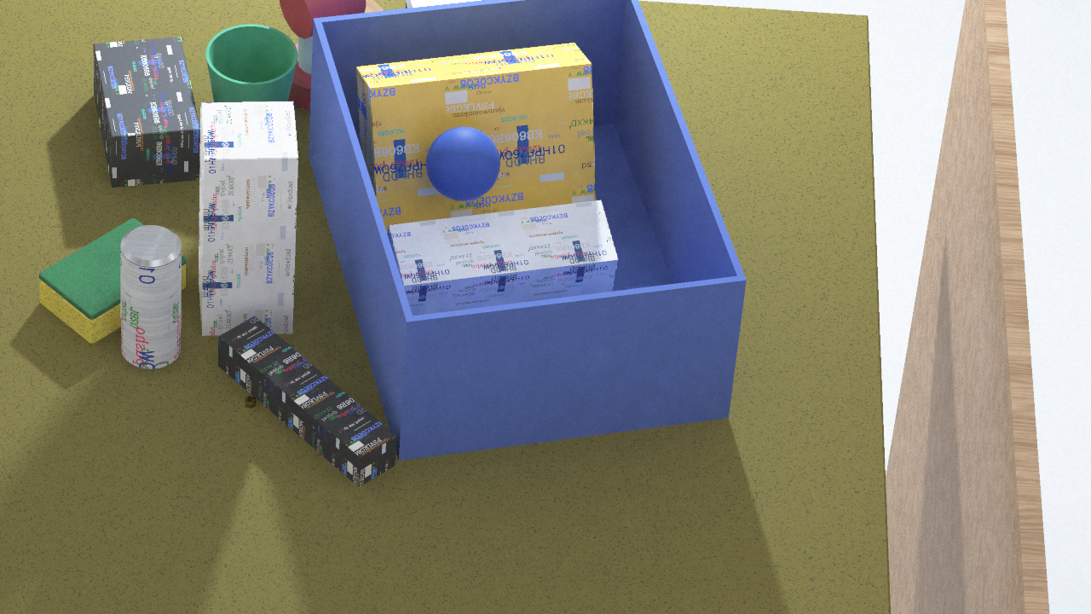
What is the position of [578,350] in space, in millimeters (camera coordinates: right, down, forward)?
(28, 38, 3888)

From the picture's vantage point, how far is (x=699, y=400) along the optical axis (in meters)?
3.969

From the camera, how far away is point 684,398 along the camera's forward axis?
396.3cm

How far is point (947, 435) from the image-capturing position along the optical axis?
4317 millimetres

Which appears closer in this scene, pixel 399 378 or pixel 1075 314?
pixel 399 378

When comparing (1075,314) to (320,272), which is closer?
(320,272)

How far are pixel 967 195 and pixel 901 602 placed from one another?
546mm

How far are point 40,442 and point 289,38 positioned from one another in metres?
0.498

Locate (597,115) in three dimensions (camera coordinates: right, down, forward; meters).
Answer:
(0.050, -0.181, 4.249)

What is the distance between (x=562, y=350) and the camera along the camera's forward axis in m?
3.883

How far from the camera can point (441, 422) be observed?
391.0 cm

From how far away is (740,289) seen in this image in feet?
12.738

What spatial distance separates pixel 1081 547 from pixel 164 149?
1.269m

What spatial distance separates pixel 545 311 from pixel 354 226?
0.249 meters

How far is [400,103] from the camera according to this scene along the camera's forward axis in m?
4.028

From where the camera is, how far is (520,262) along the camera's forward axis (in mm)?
4014
